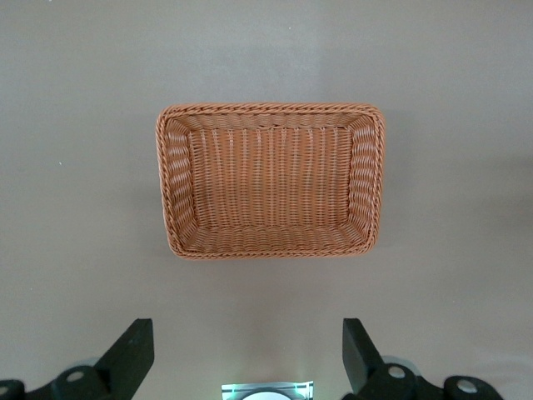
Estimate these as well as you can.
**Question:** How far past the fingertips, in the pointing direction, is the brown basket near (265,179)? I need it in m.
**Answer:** 0.396 m

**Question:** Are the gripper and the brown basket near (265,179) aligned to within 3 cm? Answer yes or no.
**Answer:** no

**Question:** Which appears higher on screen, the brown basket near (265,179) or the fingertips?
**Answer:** the brown basket near (265,179)

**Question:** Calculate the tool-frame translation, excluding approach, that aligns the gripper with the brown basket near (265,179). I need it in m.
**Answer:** right by 0.003 m; up by 0.069 m

